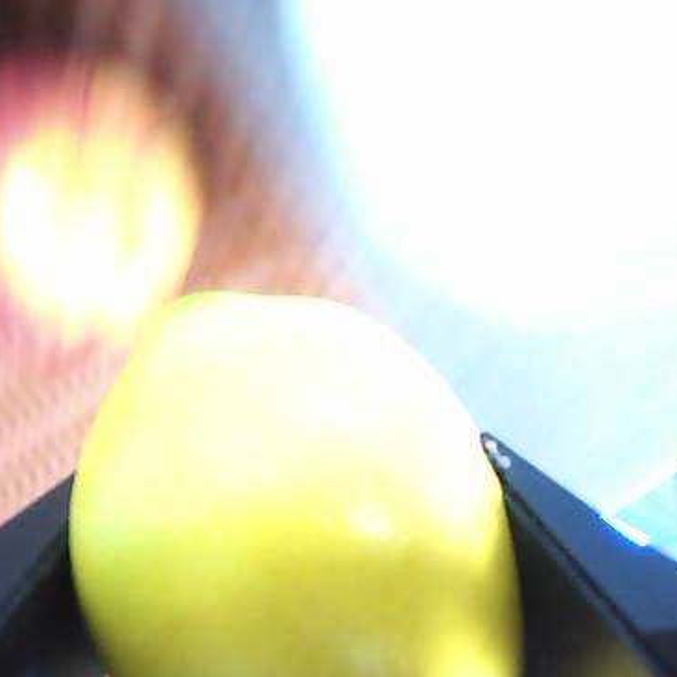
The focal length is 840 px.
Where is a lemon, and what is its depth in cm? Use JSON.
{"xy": [292, 526], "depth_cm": 8.6}
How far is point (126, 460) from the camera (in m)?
0.095
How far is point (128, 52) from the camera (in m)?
0.248
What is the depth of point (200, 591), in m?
0.086
